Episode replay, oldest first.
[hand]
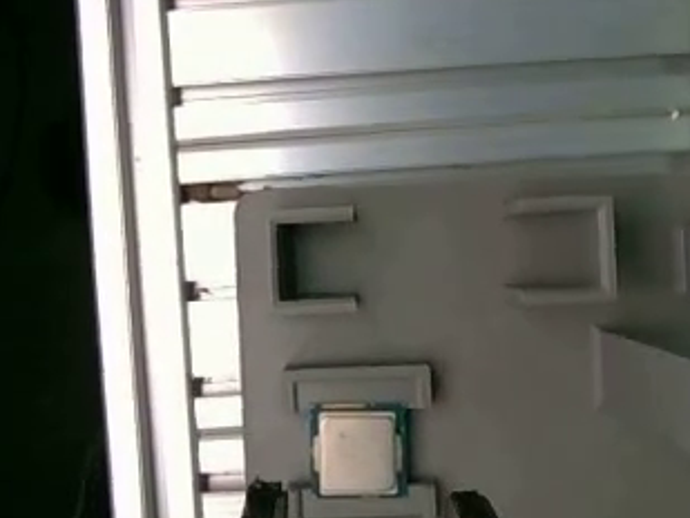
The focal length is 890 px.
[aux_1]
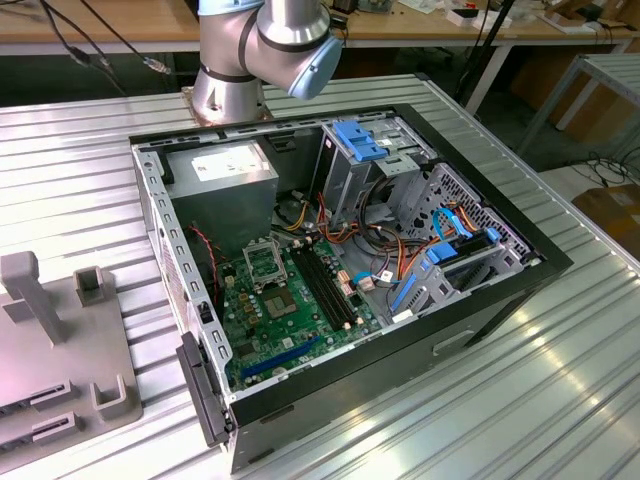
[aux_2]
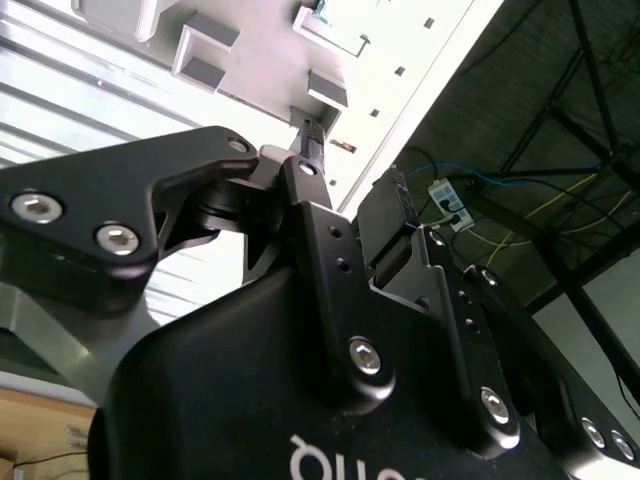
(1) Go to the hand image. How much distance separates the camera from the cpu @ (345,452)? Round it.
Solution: 14 inches
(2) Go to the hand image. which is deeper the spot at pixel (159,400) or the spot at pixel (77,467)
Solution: The spot at pixel (77,467)
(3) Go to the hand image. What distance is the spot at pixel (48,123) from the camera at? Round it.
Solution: 47 inches
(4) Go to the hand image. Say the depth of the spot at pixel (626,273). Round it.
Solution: 14 inches
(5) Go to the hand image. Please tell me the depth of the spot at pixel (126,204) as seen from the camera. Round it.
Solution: 14 inches
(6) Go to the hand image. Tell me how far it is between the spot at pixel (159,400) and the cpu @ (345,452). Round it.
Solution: 3 inches
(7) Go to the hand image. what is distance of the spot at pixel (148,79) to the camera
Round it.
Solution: 14 inches
